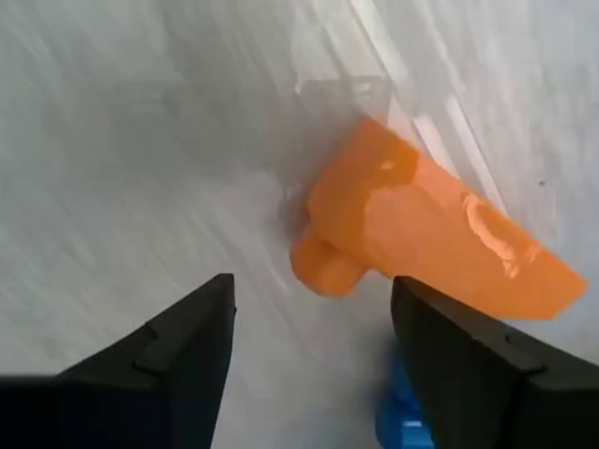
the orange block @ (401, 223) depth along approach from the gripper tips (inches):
0.9
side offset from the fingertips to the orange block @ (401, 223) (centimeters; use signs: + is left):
-2.8
